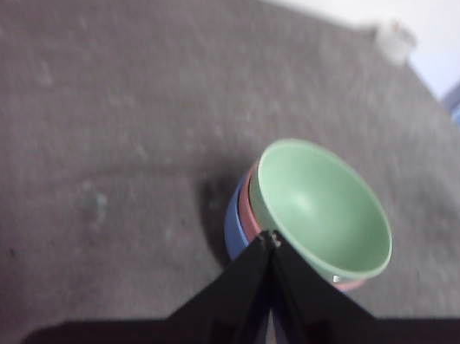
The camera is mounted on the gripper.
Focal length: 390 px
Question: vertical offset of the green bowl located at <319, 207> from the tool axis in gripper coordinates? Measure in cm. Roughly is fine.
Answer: Down 13 cm

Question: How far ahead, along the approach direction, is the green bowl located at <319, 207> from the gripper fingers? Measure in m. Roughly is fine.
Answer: 0.28 m

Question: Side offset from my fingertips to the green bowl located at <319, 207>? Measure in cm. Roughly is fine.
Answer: Right 6 cm

